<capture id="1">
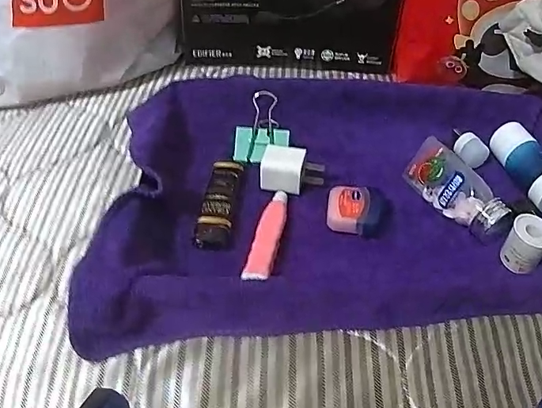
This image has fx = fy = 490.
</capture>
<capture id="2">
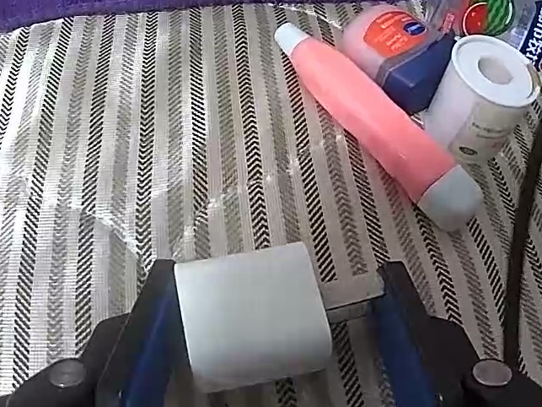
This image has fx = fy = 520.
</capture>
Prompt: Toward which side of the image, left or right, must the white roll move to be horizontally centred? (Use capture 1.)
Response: left

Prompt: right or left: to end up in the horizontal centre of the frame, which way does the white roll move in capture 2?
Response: left

